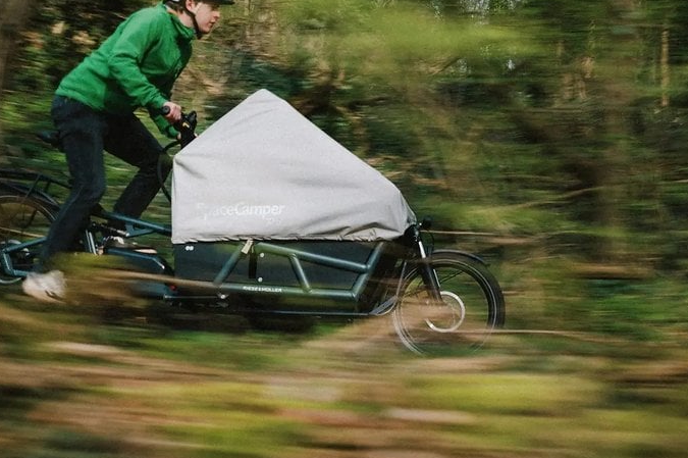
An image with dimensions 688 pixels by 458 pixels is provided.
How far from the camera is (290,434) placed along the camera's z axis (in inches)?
80.5

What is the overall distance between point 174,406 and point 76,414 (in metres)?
0.21

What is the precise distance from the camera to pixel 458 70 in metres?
3.41

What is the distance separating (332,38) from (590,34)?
924 mm

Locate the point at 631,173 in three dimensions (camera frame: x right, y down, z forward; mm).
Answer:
(938, -179, 3108)

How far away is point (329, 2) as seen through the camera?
133 inches

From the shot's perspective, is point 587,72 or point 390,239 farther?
point 390,239

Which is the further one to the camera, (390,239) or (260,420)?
(390,239)

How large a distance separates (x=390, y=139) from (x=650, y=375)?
2037mm

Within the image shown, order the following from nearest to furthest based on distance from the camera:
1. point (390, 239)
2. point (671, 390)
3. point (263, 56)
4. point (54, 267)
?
1. point (671, 390)
2. point (54, 267)
3. point (390, 239)
4. point (263, 56)

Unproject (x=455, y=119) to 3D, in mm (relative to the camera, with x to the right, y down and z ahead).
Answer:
(409, -402, 3533)

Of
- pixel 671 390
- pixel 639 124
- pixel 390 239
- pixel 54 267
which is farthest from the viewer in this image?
pixel 390 239

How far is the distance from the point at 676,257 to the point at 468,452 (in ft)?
4.75

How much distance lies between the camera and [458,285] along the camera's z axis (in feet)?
16.1

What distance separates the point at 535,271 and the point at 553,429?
1.55 m

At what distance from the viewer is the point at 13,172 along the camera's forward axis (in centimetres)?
563

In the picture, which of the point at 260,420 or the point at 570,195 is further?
the point at 570,195

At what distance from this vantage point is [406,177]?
4.30m

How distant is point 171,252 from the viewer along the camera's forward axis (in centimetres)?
554

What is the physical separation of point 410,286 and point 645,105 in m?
2.26

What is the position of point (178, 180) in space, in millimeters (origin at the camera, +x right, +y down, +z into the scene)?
(-857, -257, 5078)

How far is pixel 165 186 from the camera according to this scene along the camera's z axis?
5.89m

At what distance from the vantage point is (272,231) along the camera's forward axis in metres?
5.05
